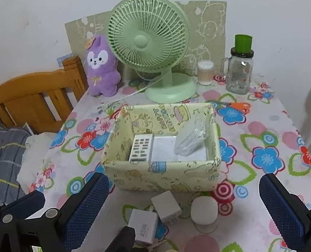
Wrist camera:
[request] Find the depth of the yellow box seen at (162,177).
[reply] Close to 29.1 centimeters.
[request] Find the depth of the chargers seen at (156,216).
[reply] Close to 28.4 centimeters.
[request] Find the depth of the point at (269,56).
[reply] Close to 56.1 centimeters.
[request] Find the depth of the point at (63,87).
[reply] Close to 76.3 centimeters.
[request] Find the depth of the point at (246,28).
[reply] Close to 51.2 centimeters.
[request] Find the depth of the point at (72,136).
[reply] Close to 51.3 centimeters.
